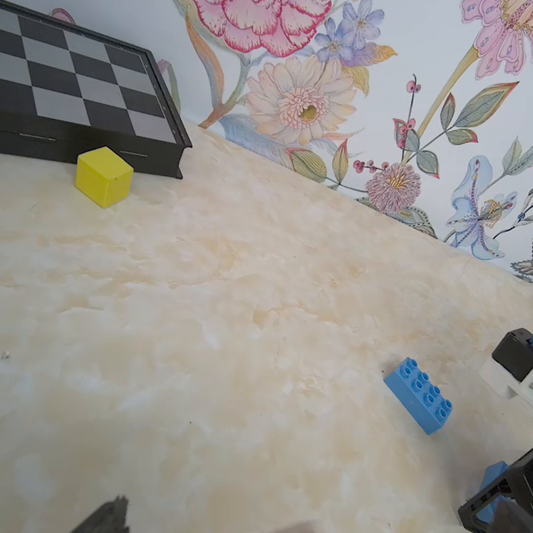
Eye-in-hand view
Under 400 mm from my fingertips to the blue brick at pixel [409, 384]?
yes
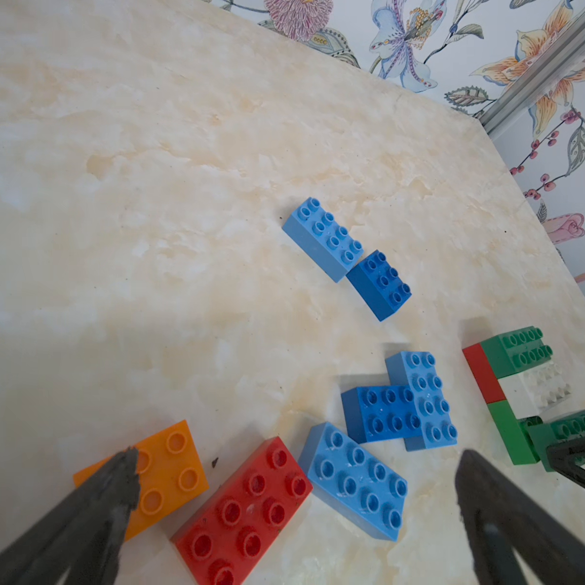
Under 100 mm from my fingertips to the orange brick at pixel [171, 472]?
yes
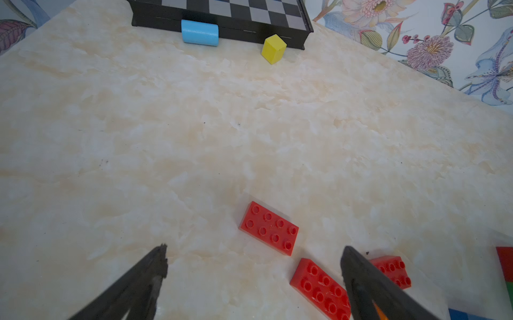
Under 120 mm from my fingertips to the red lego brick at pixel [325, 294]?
no
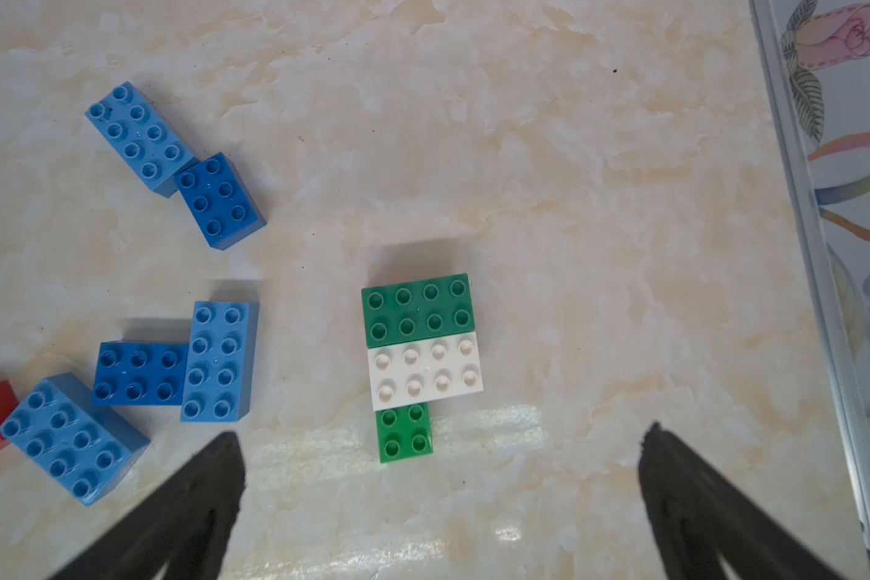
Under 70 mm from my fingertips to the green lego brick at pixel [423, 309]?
no
